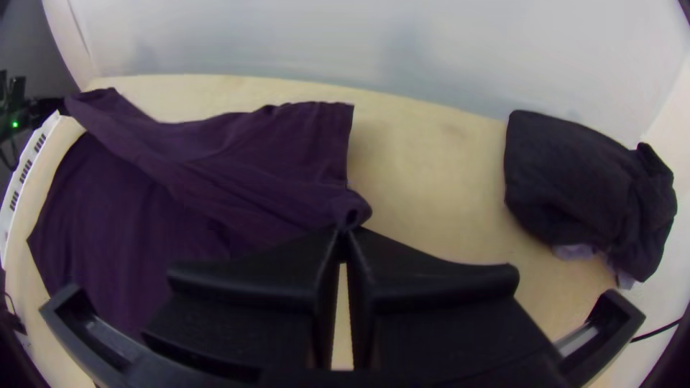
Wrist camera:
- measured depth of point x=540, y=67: 30.0 cm
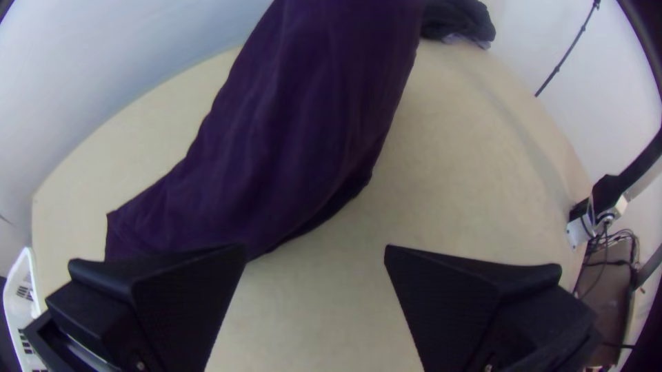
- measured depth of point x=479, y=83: 37.5 cm
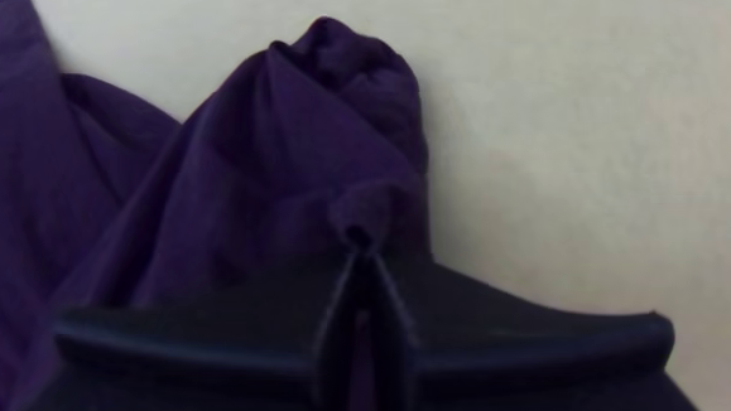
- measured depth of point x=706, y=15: 17.6 cm
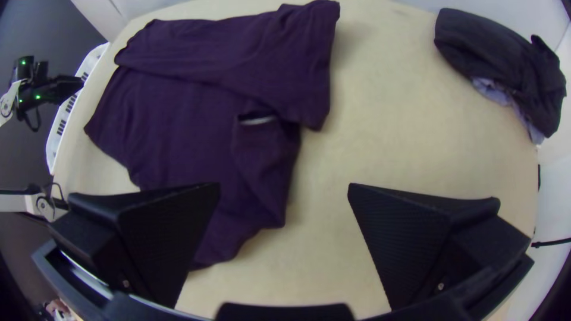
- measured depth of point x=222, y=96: 25.7 cm
